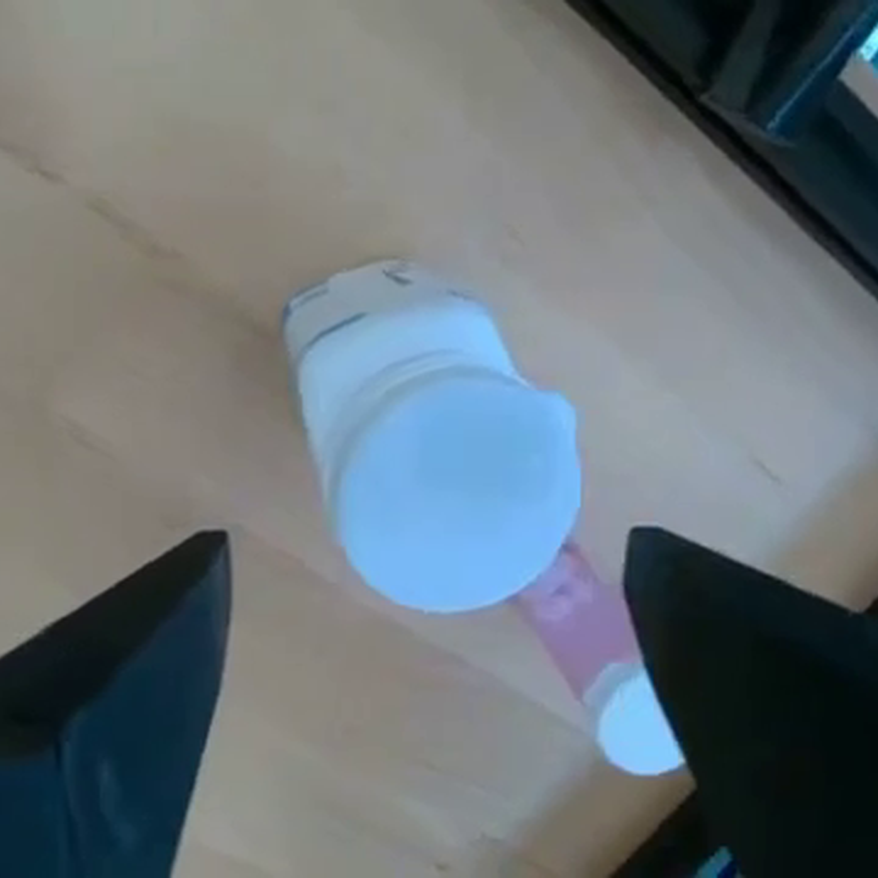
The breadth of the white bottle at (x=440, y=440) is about 1.6 inches.
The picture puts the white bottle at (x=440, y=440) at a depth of 4.6 inches.
